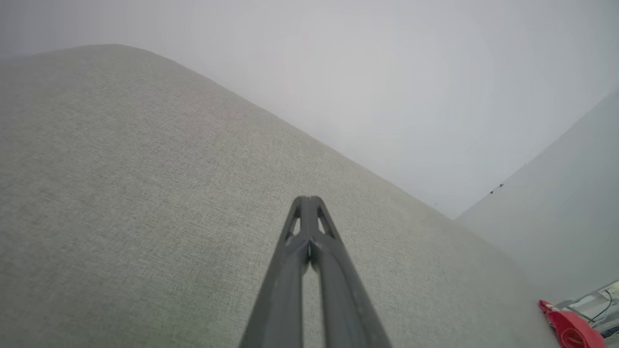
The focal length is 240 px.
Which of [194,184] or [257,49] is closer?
[194,184]

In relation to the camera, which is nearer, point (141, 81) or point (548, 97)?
point (141, 81)

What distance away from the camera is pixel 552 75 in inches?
22.00

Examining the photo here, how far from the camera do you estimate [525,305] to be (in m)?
0.41

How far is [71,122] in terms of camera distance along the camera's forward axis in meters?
0.22

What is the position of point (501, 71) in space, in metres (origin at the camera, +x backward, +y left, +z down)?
(-0.563, -0.473, -0.229)

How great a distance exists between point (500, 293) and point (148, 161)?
1.832 feet

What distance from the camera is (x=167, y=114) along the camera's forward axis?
29.5cm

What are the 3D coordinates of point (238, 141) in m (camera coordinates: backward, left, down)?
(-0.325, 0.097, -0.032)

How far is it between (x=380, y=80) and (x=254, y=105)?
0.33 m

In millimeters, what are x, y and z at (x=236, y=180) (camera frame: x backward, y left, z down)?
(-264, 81, 17)

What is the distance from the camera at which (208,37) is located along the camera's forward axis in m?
0.56

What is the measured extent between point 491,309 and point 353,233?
255 millimetres

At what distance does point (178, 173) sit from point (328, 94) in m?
0.47

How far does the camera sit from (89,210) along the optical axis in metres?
0.17

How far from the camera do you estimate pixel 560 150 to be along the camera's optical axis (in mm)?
651

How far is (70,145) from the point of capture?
199mm

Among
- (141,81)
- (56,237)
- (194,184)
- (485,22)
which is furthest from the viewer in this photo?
(485,22)

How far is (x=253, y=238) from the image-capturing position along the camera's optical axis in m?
0.22

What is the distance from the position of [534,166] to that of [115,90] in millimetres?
1018

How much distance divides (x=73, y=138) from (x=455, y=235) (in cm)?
60.1

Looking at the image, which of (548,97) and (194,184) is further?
(548,97)

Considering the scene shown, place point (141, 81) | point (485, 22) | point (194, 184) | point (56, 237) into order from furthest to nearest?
point (485, 22) > point (141, 81) > point (194, 184) > point (56, 237)
